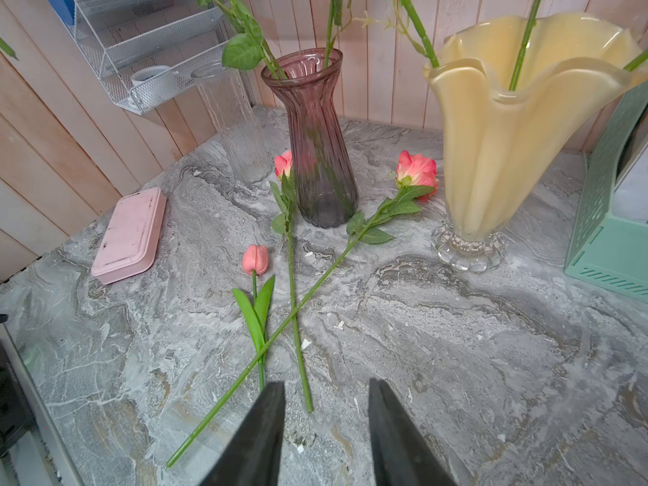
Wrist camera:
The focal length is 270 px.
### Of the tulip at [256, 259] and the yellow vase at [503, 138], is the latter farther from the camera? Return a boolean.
False

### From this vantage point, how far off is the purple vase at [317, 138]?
14.0 inches.

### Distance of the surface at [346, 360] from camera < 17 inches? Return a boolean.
True

